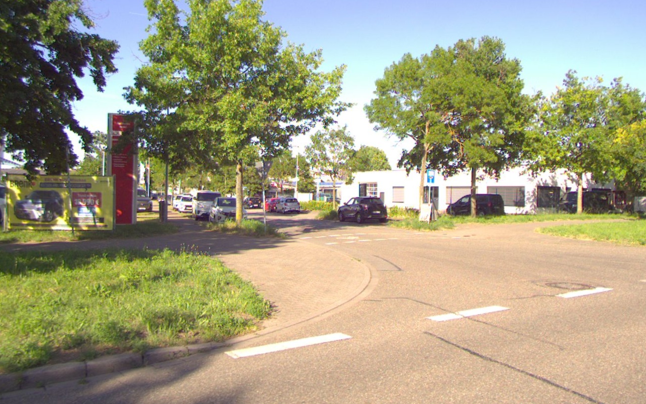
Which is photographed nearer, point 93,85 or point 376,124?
point 93,85

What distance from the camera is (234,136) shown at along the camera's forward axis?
1661 cm

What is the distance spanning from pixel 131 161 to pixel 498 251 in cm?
1610

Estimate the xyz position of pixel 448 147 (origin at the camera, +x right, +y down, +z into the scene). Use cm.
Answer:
(762, -323, 3082)

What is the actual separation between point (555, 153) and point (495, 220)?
11750mm

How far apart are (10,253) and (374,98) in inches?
727

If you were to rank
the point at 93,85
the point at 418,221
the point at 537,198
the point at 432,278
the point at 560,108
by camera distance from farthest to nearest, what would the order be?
the point at 537,198 > the point at 560,108 > the point at 418,221 > the point at 93,85 > the point at 432,278

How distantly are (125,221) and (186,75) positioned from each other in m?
6.21

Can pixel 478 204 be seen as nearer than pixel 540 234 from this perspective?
No

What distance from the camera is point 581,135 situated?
35304 mm

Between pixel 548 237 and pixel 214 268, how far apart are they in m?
15.2

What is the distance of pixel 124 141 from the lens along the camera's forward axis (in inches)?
815

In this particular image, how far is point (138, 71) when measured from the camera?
17106 mm

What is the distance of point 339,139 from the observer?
1408 inches

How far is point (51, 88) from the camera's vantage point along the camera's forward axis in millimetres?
14247

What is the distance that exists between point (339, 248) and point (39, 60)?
465 inches

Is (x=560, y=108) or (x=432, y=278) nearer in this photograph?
(x=432, y=278)

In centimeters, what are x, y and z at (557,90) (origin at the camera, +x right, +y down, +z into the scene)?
(1620, -747, 3564)

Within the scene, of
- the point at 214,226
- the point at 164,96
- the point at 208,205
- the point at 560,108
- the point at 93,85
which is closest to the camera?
the point at 93,85

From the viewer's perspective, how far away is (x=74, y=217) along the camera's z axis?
50.7 ft

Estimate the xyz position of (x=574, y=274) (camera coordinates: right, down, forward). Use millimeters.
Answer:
(4815, 1331, 10017)

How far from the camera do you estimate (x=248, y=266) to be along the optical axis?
10.1 metres

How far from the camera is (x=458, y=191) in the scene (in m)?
53.8
